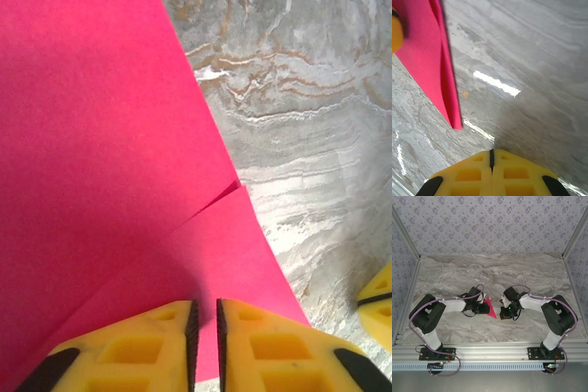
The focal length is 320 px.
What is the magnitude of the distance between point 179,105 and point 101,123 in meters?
0.021

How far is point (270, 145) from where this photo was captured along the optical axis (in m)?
0.103

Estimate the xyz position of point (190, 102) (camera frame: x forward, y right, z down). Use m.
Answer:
(0.083, -0.002, -0.024)

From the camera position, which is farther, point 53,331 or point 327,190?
point 327,190

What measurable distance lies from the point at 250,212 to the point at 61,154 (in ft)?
0.192

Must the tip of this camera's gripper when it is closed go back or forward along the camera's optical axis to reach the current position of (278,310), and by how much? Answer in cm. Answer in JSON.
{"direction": "forward", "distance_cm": 2.5}

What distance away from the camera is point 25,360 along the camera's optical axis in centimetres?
7.1

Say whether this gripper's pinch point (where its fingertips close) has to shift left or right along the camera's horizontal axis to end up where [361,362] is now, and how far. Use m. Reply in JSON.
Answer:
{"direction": "right", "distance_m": 0.027}

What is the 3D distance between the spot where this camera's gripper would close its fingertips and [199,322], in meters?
0.006

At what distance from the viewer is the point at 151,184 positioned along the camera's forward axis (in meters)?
0.081

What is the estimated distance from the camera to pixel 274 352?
0.070 metres

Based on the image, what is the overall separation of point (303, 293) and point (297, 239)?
0.024m

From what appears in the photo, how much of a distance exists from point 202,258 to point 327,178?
0.204ft

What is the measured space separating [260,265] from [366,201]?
0.067m

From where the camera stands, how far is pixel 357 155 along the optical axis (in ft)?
0.434

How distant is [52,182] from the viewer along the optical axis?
6.8 cm

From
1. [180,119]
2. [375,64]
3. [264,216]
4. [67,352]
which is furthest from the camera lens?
[375,64]

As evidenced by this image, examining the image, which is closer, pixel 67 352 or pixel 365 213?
pixel 67 352

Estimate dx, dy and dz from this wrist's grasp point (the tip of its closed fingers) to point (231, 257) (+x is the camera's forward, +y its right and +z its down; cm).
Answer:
(0.8, 0.8, -1.6)

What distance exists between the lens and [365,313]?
0.138 meters

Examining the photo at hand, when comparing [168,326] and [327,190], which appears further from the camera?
[327,190]

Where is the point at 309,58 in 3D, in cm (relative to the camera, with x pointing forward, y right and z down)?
(10.6, 3.8, -4.6)

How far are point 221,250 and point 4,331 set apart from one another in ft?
0.190

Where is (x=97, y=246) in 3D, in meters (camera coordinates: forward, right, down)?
(0.076, -0.023, 0.012)

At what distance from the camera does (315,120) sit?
4.46 inches

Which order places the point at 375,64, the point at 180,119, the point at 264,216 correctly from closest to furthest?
the point at 180,119 → the point at 264,216 → the point at 375,64

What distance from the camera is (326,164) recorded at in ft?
0.396
